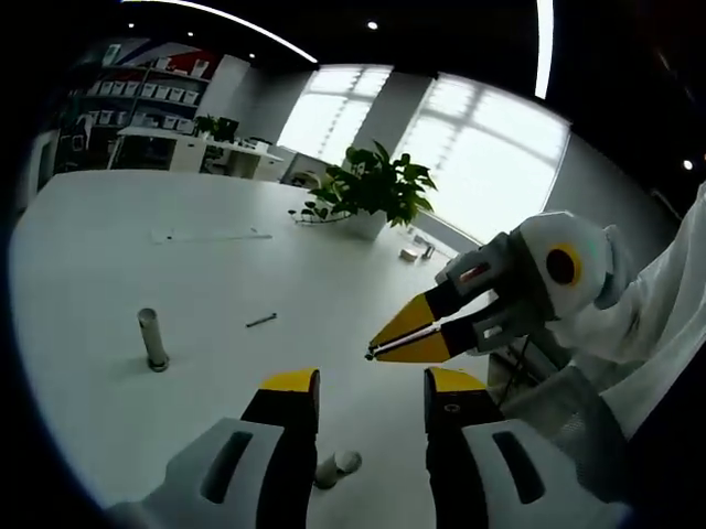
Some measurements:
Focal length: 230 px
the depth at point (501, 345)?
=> Maybe 5.5 in.
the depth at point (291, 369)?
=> Maybe 9.4 in.
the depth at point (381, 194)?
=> Maybe 31.2 in.
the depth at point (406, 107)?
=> Maybe 94.2 in.
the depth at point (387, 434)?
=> Maybe 8.2 in.
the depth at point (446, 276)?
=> Maybe 6.1 in.
